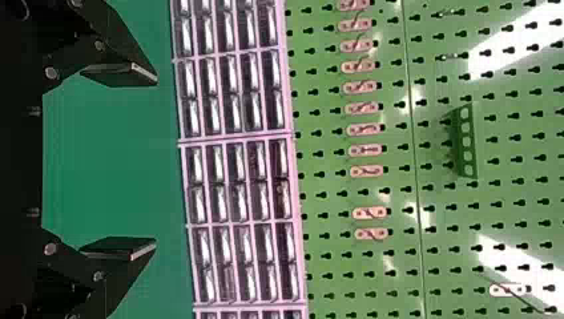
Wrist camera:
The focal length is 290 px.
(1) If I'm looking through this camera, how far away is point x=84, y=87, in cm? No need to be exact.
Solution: 35 cm.
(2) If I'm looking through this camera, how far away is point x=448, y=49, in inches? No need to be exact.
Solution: 26 in.
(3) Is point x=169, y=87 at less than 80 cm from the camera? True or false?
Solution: True.
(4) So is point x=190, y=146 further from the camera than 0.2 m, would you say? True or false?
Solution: True.
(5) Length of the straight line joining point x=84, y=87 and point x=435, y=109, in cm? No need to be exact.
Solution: 67 cm.
